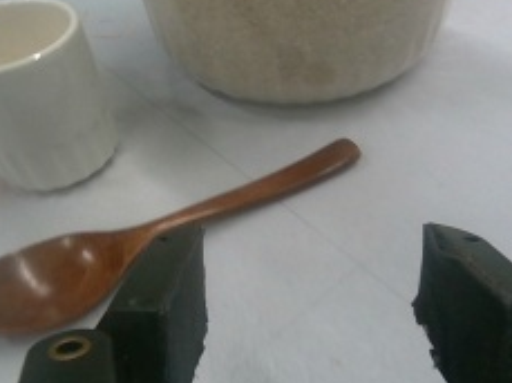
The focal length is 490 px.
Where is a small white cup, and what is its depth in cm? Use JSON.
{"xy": [25, 72], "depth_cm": 18.8}
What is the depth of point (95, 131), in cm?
22.7
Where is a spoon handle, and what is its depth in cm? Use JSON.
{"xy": [334, 157], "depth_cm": 23.4}
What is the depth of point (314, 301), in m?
0.19
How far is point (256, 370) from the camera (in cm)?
17.3
